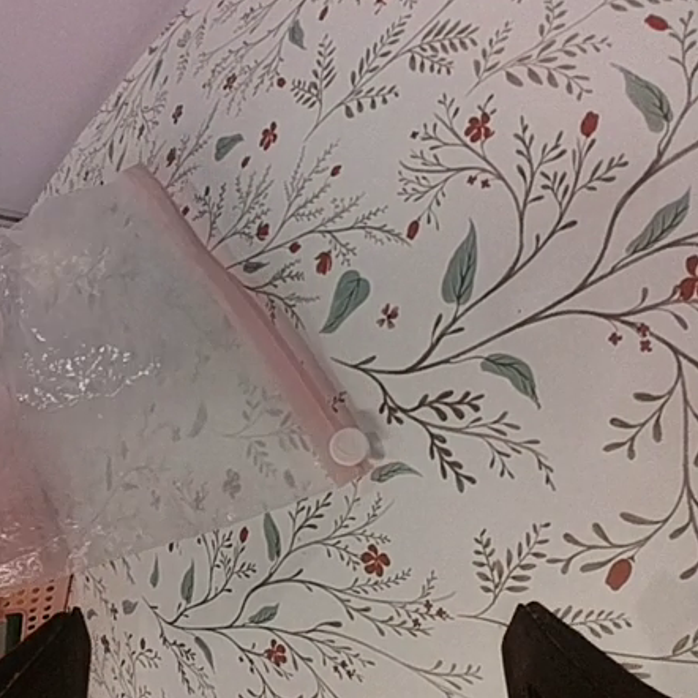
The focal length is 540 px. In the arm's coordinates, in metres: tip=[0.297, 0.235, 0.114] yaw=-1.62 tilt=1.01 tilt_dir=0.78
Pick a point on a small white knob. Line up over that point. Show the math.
Small white knob: pixel (348, 444)
Where the gripper would land: (537, 551)
Offset right in the image ≈ -0.078 m
Offset up in the image ≈ 0.041 m
Image right, in the arm's axes = (cos(yaw), sin(yaw)) = (cos(-1.62), sin(-1.62)) = (-0.049, -0.999)
Image up, in the arm's axes = (-sin(yaw), cos(yaw)) = (0.999, -0.049)
Move = offset right × image right + offset up × image up = -0.078 × (-0.049, -0.999) + 0.041 × (0.999, -0.049) = (0.045, 0.076) m
Goal = tip + move = (0.297, 0.235) + (0.045, 0.076) = (0.342, 0.311) m
Distance to move = √(0.045² + 0.076²) = 0.088 m
Lined up already (within 0.02 m)? 0.088 ≥ 0.02, so no
